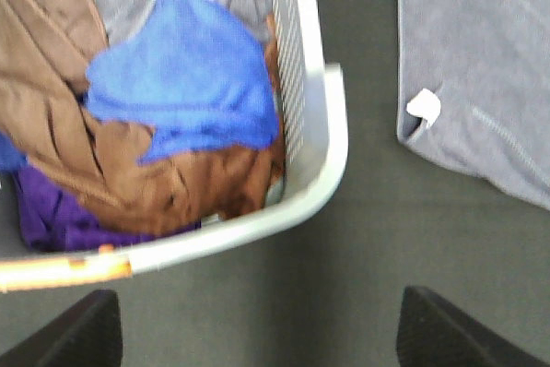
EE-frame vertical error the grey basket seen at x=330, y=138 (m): 0.02 up
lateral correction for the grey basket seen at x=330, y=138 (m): 0.04 to the right
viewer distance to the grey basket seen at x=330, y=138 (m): 0.24
